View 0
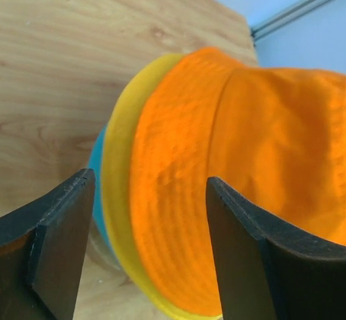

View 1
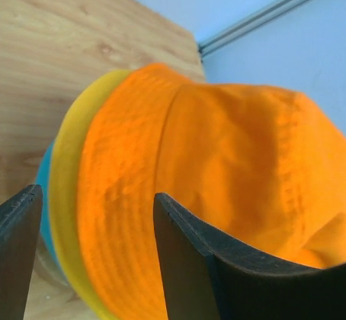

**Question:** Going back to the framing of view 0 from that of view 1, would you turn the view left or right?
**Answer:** Left.

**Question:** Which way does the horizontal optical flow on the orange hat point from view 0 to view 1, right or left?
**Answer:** Left.

